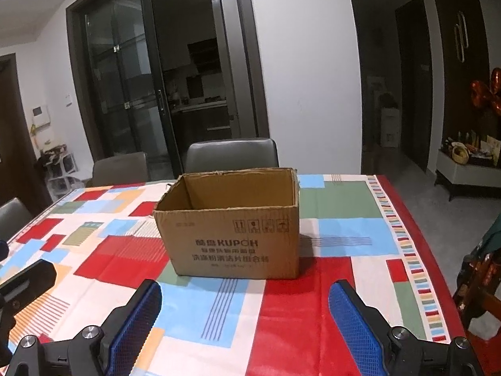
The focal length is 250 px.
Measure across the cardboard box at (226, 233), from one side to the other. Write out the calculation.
Physical size ≈ 20.6 cm
Edges: (225, 171), (227, 277)
Size in the image = √((227 - 225)² + (277 - 171)²) = 106 px
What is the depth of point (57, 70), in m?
1.464
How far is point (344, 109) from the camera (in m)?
1.324
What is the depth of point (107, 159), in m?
1.048
